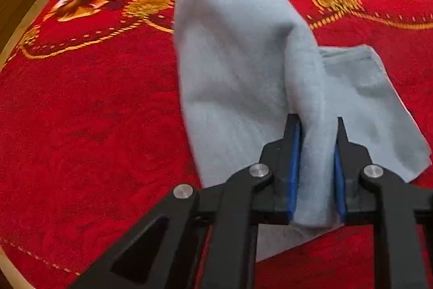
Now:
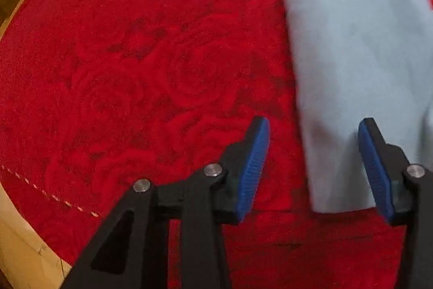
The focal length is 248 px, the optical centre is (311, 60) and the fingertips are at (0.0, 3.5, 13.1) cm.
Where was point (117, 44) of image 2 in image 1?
[82, 128]
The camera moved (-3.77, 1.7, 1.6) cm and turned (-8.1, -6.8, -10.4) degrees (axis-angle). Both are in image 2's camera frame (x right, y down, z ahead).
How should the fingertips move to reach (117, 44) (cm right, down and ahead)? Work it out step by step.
In image 1: (82, 128)
Lens distortion: too large to triangulate
Estimated depth ≈ 17.2 cm
Right of the camera ≈ -17.5 cm
Down from the camera ≈ -1.4 cm
From the fingertips = (right, down, depth) − fingertips = (-17.5, -1.4, 17.2) − (0.0, 3.5, 13.1) = (-17.5, -4.9, 4.1) cm
Between the fingers? no
